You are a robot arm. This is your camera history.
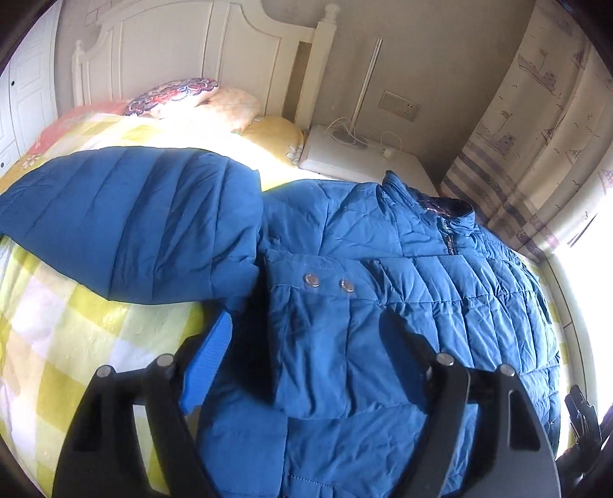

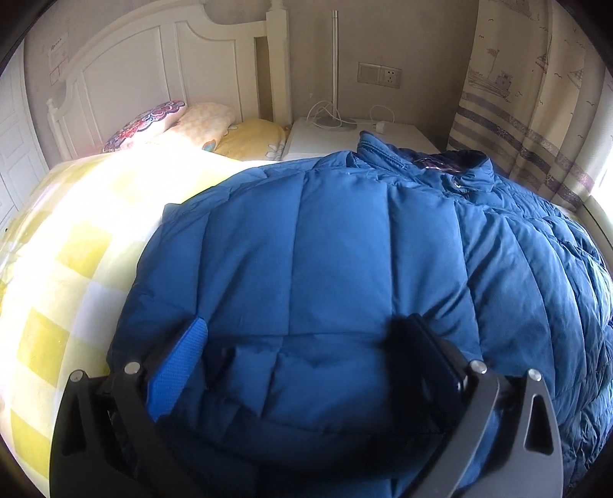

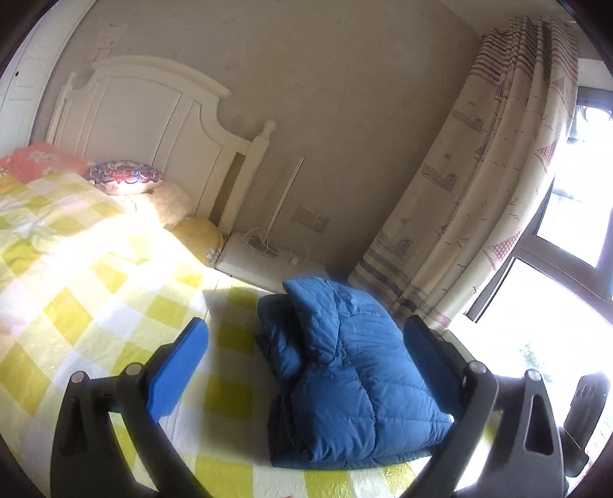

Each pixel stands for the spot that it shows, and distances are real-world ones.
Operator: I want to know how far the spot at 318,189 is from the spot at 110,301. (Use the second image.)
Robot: From the spot at 318,189 to the spot at 110,301 it is 18.6 centimeters.
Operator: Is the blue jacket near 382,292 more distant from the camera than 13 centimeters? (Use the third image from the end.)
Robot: yes
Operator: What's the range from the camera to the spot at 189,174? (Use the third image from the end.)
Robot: The range from the camera to the spot at 189,174 is 19.9 centimeters.
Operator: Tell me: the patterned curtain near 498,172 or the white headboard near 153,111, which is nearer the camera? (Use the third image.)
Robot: Looking at the patterned curtain near 498,172 and the white headboard near 153,111, what sits nearer the lens is the patterned curtain.
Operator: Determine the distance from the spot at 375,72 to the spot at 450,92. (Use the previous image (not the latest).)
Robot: Taking depth into account, the spot at 375,72 and the spot at 450,92 are 34.3 centimeters apart.
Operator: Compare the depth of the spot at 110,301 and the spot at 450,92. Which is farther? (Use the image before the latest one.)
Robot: As for the spot at 110,301 and the spot at 450,92, the farther away is the spot at 450,92.
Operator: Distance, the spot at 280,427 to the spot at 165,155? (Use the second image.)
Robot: Taking depth into account, the spot at 280,427 and the spot at 165,155 are 32.1 centimeters apart.
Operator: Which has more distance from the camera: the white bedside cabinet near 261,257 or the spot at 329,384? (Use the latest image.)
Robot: Between the spot at 329,384 and the white bedside cabinet near 261,257, the more distant from the lens is the white bedside cabinet near 261,257.
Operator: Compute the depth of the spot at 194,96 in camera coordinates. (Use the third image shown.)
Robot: From the look of it, the spot at 194,96 is 86.9 centimeters from the camera.
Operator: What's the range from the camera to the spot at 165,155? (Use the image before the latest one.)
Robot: The distance between the lens and the spot at 165,155 is 25.5 centimeters.
